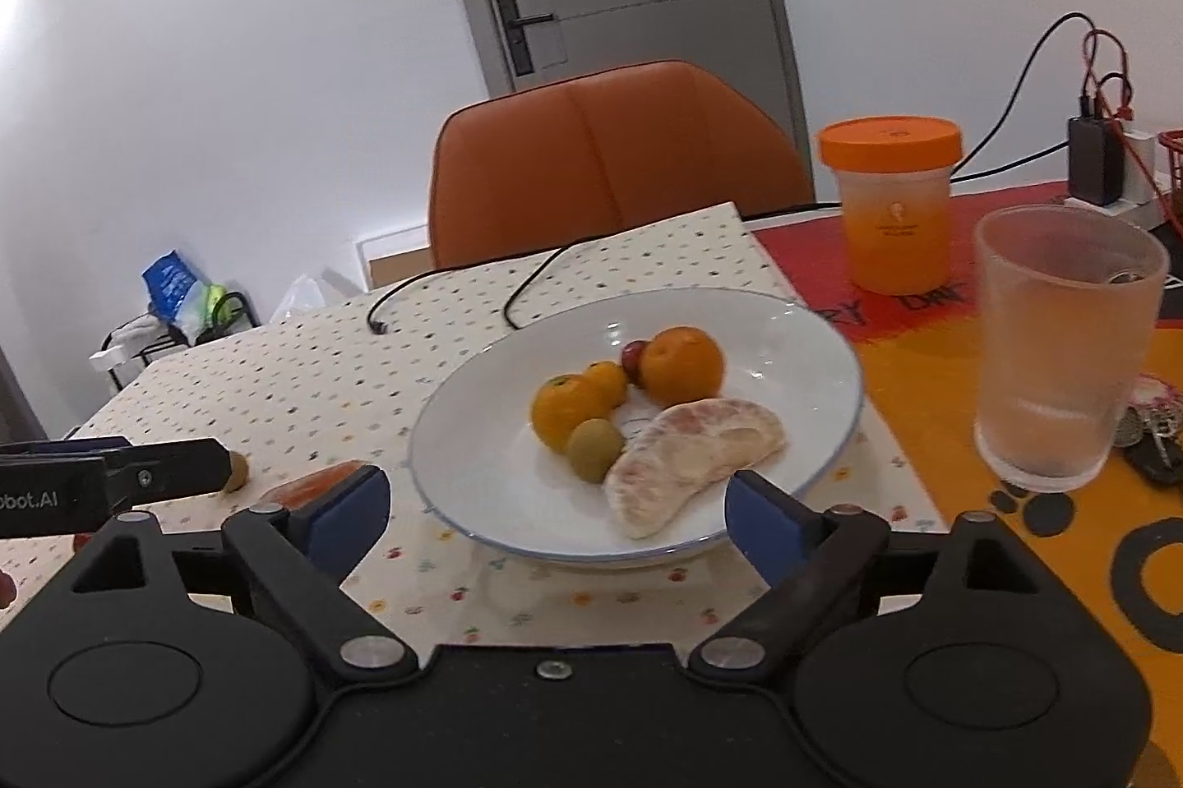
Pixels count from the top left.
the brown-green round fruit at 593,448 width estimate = 2.2 cm
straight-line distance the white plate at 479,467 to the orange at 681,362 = 10.8 cm
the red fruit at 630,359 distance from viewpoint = 32.4 cm
